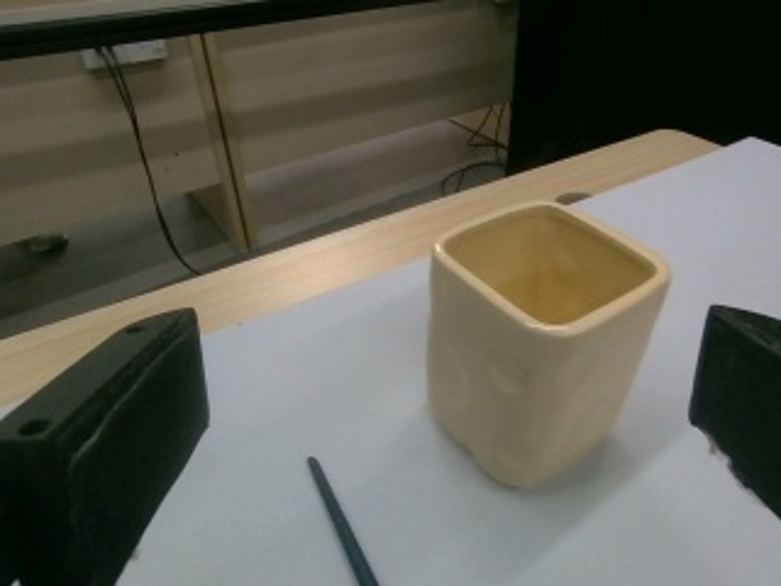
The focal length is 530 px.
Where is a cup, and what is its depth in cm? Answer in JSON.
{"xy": [543, 335], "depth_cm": 19.4}
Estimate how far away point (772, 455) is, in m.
0.076
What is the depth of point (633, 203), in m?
0.487
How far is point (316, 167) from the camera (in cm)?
179.9
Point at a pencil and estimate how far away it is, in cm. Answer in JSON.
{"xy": [350, 548], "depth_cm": 24.0}
